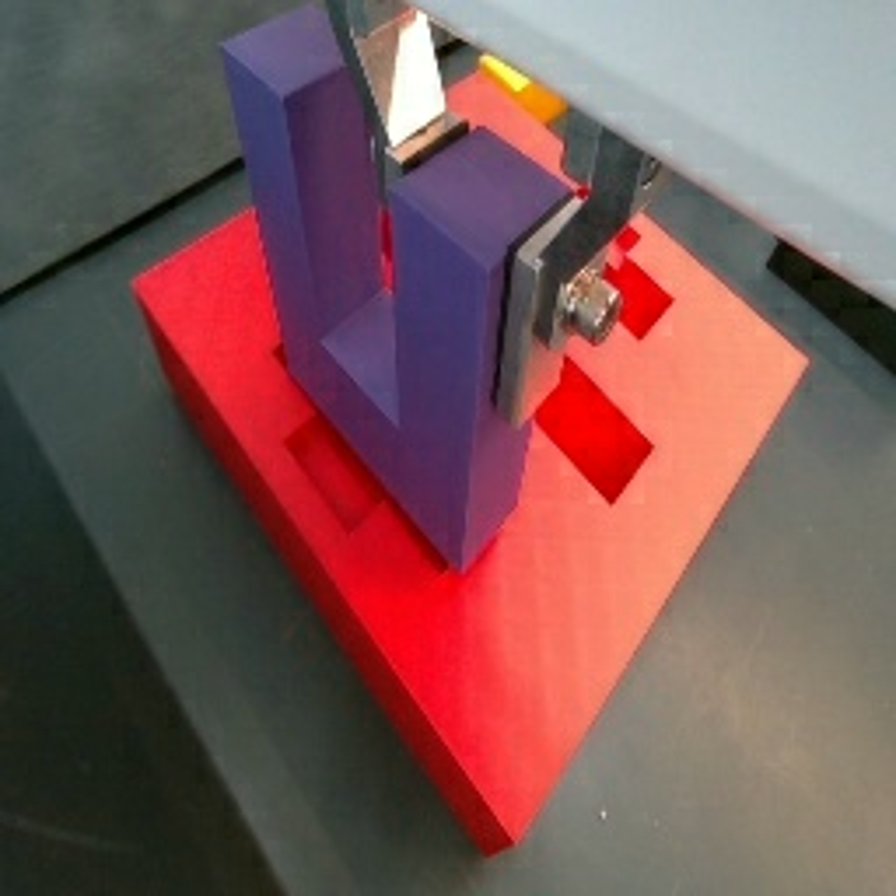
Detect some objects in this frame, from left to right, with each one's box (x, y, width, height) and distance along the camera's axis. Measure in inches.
red board with slots: [136, 210, 669, 644], 7.4 in
yellow block: [480, 56, 87, 66], 16.1 in

